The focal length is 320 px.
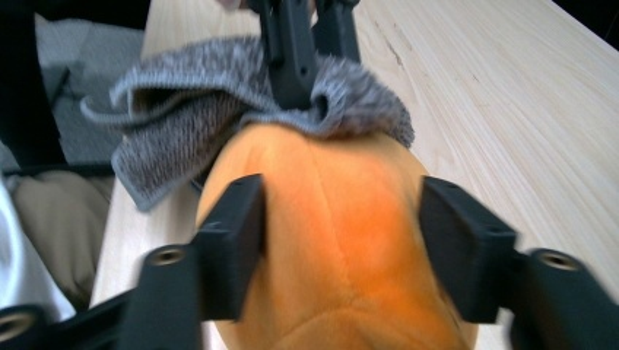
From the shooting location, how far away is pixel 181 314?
0.051 meters

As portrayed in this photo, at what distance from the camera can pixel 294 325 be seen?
74 millimetres

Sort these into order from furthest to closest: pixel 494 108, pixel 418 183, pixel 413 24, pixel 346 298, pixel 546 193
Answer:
pixel 413 24 > pixel 494 108 > pixel 546 193 > pixel 418 183 > pixel 346 298

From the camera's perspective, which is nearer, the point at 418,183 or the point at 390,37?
the point at 418,183

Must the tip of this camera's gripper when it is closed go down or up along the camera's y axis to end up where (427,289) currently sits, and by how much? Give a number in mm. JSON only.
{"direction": "down", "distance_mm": 23}

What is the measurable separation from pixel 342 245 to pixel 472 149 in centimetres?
24.5

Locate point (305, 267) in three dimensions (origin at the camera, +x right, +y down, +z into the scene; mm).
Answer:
(-1, 23, 78)

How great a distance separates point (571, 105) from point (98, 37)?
66.45 inches

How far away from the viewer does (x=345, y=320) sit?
0.072 m

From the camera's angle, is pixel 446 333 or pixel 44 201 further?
pixel 44 201

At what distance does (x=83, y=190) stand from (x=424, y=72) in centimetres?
35.7

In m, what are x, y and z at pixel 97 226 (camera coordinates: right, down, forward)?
(-0.182, 0.045, 0.271)

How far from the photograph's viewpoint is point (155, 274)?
5.9cm

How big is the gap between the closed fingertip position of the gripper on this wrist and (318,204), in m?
0.029

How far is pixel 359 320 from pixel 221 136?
10.1cm

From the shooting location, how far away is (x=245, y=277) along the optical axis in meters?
0.074

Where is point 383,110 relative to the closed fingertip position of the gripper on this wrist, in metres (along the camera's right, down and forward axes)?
(0.017, -0.030, 0.000)

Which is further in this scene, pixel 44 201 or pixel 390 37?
pixel 390 37

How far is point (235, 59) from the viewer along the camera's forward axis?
0.119 m

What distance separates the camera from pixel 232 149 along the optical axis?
0.384ft

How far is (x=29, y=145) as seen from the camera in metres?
0.400

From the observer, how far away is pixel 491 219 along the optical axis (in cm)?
7.3

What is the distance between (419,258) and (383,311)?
2.0 centimetres

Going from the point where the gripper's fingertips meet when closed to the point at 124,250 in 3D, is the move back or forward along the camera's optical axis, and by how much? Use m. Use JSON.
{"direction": "forward", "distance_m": 0.076}

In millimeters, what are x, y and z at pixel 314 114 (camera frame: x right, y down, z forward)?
(2, -21, 113)

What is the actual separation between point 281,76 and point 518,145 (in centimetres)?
26.7

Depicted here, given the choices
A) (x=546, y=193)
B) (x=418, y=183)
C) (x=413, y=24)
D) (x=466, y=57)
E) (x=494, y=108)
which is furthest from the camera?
(x=413, y=24)
